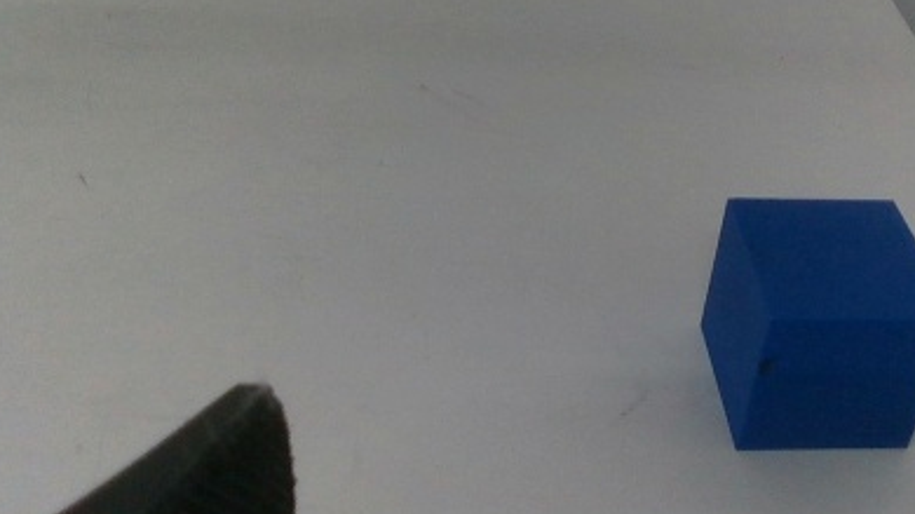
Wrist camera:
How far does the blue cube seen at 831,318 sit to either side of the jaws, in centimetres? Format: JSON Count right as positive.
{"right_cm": 6.1}

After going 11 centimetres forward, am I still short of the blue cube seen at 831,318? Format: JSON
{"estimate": true}

